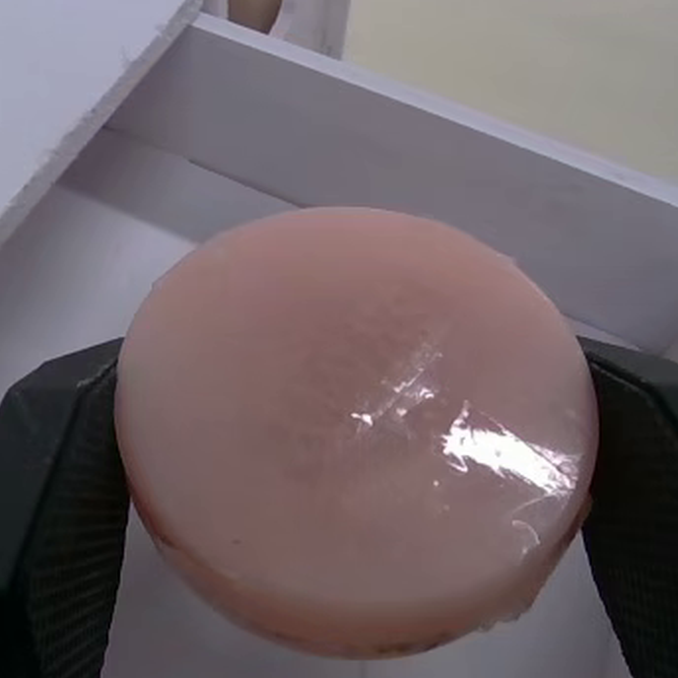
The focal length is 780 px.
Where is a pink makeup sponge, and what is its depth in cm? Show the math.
Pixel: (355, 420)
Endpoints: (117, 432), (598, 432)
Span in the image = 598 − 117 = 481 px
Real span ≈ 5.2 cm
Depth = focal length × real span ÷ span in the image = 780 × 5.2 ÷ 481 = 8.4 cm
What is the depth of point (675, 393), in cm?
7.7
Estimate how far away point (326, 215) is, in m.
0.101
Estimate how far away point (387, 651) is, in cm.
7.3
